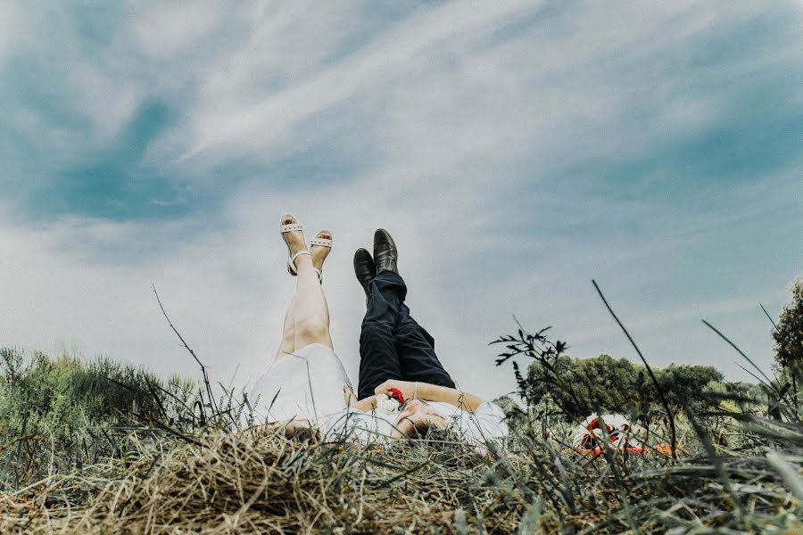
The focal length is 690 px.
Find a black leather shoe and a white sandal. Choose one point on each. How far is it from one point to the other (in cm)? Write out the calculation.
Black leather shoe: at (364, 270), depth ≈ 338.6 cm
White sandal: at (290, 252), depth ≈ 318.1 cm
Difference across the image ≈ 33.9 cm
Depth difference = 338.6 - 318.1 = 20.5 cm
Straight-line distance = sqrt(difference across the image^2 + depth difference^2) = sqrt(33.9^2 + 20.5^2) = 39.6 cm
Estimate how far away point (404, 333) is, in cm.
270.7
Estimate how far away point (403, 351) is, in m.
2.66
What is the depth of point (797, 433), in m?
1.00
